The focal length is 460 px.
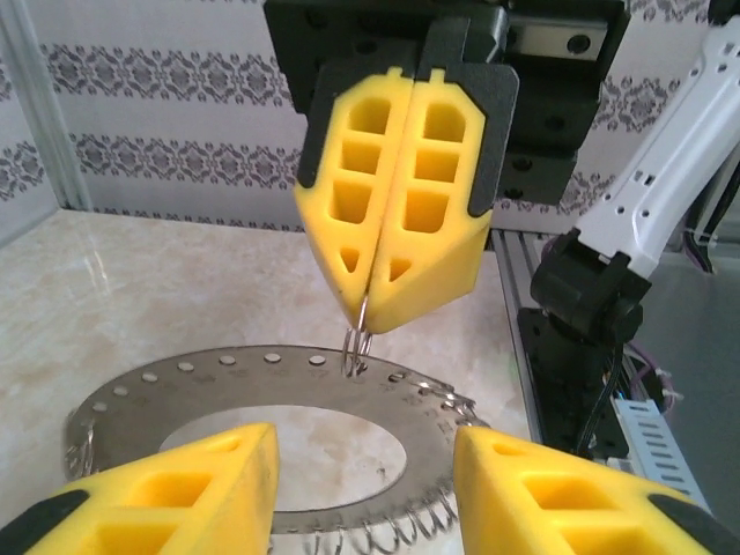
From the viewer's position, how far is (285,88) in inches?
25.95

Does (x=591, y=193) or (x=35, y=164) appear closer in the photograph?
(x=591, y=193)

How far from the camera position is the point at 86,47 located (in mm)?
670

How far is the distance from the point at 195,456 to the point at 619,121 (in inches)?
27.71

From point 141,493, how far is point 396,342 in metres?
0.445

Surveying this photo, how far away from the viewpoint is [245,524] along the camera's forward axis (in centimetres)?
7.2

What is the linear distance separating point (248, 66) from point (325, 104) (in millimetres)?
612

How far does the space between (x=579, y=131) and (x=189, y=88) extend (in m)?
0.677

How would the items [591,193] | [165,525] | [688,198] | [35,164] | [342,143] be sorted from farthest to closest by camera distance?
[35,164] → [591,193] → [688,198] → [342,143] → [165,525]

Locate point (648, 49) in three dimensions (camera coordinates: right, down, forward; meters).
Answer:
(0.359, -0.292, 0.565)

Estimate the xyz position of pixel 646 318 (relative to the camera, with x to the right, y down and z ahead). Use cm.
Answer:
(34.9, 4.6, 55.3)

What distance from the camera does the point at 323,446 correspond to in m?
0.393

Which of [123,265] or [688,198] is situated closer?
[688,198]

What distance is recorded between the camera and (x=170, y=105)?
70.1 cm

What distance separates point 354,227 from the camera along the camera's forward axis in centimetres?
11.3

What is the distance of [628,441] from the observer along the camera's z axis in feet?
1.330

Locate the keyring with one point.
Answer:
[289, 399]

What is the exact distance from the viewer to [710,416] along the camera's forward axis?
1.413 feet
